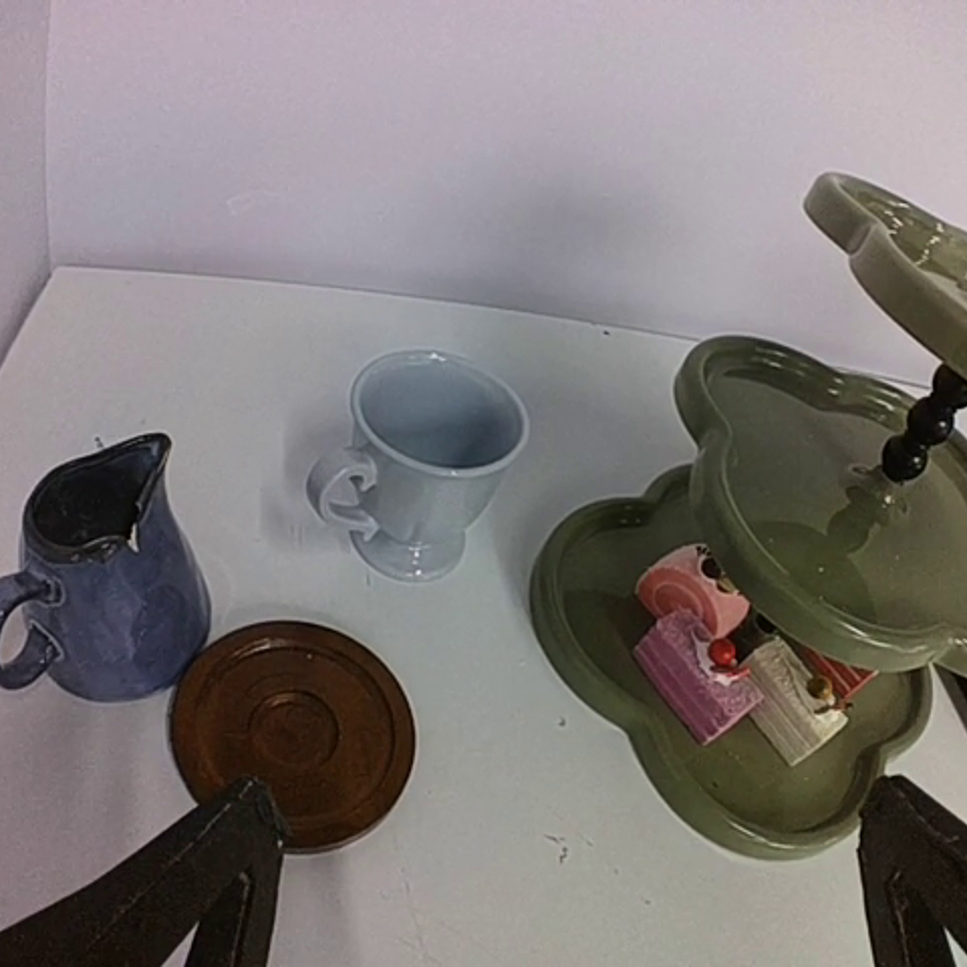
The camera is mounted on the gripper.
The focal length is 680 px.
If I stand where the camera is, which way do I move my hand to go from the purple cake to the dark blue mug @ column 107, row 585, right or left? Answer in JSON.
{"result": "left"}

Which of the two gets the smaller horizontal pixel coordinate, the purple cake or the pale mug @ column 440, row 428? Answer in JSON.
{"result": "the pale mug"}

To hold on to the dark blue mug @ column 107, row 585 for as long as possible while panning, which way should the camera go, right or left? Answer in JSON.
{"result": "left"}

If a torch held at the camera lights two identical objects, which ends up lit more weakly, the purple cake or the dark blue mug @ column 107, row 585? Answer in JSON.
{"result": "the purple cake"}

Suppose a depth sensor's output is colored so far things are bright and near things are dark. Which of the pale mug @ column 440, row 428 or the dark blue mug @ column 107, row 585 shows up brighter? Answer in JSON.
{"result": "the pale mug"}

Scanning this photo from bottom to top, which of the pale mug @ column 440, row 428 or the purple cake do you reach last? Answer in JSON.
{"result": "the pale mug"}

